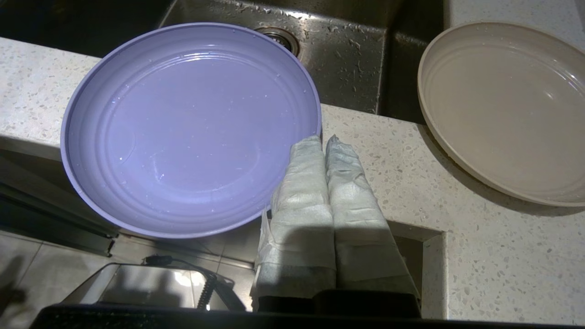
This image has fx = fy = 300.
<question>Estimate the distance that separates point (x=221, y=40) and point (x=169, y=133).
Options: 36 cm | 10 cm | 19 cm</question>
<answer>10 cm</answer>
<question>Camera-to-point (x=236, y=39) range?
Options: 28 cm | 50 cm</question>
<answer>28 cm</answer>
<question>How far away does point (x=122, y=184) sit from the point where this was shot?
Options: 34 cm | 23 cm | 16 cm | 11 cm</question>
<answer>23 cm</answer>
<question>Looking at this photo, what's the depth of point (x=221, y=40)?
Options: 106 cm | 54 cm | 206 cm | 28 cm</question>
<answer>28 cm</answer>
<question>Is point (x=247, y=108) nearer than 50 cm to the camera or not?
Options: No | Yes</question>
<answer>Yes</answer>
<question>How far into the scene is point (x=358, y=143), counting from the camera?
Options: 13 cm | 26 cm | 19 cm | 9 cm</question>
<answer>26 cm</answer>
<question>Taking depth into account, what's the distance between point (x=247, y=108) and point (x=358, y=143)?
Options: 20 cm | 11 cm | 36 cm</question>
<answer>11 cm</answer>
